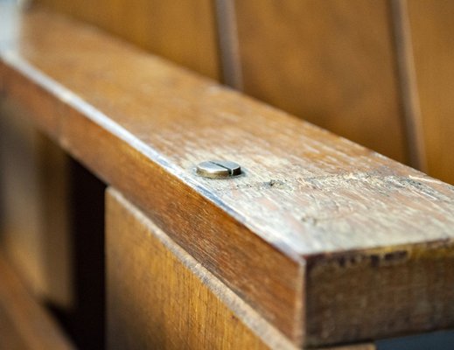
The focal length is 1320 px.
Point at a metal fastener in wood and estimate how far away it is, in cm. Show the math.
Pixel: (219, 169)
Opposite edges: (196, 169), (240, 169)
Apparent span = 240 − 196 = 44 px
True span ≈ 1.3 cm
Distance = focal length × true span ÷ apparent span = 1320 × 1.3 ÷ 44 = 39.0 cm
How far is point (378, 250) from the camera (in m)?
0.32
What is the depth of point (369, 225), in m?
0.34
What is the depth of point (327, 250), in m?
0.32
